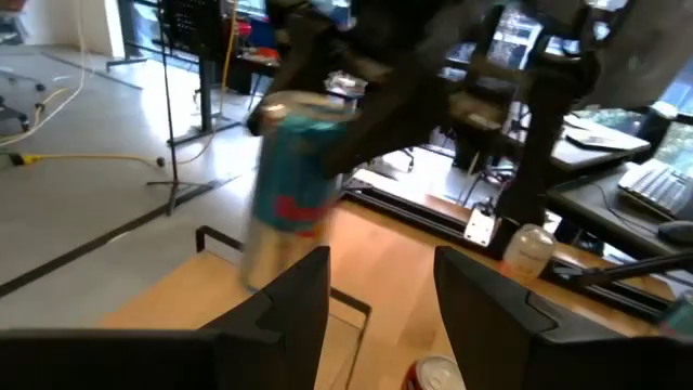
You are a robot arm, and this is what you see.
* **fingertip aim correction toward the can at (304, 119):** 3.4 centimetres left and 3.2 centimetres up.
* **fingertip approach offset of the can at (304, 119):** 8.7 centimetres.
